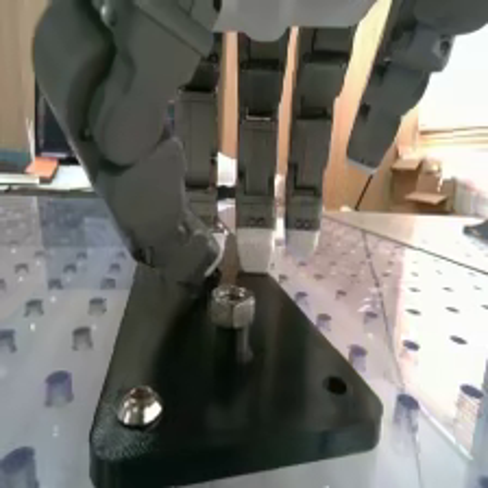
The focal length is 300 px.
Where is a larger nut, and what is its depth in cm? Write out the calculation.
Pixel: (232, 308)
Edge pixels: (212, 307), (253, 307)
Apparent span = 253 − 212 = 41 px
Actual span ≈ 1.2 cm
Distance = focal length × actual span ÷ apparent span = 300 × 1.2 ÷ 41 = 8.8 cm
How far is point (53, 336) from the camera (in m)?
0.107
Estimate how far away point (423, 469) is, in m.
0.068
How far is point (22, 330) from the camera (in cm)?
10.9
